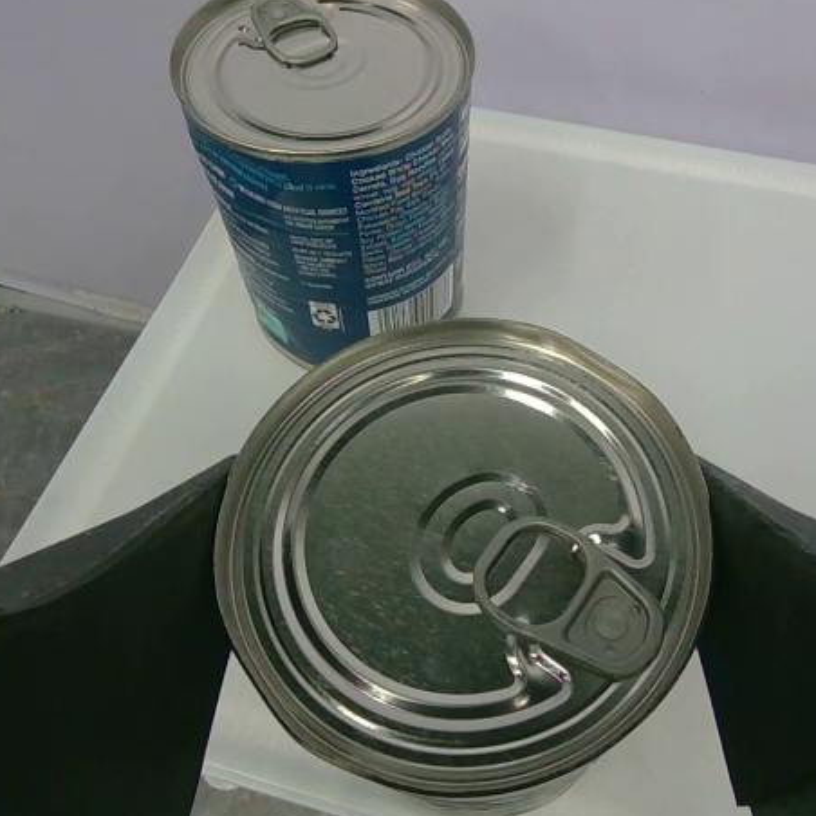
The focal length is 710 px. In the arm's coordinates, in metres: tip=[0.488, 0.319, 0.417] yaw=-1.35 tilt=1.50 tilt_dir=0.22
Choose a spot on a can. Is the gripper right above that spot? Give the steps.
Can: pixel (322, 78)
Spot straight below the gripper: (460, 475)
Error right in the image ≈ -0.041 m
Error up in the image ≈ 0.120 m
Image right, in the arm's axes = (cos(yaw), sin(yaw)) = (cos(-1.35), sin(-1.35)) = (0.219, -0.976)
Image up, in the arm's axes = (-sin(yaw), cos(yaw)) = (0.976, 0.219)
Move = error right × image right + error up × image up = -0.041 × (0.219, -0.976) + 0.120 × (0.976, 0.219) = (0.108, 0.066) m
New position = tip + move = (0.488, 0.319) + (0.108, 0.066) = (0.596, 0.385) m
Distance to move = √(0.108² + 0.066²) = 0.127 m
Lined up (within 0.02 m)? 0.127 ≥ 0.02, so no
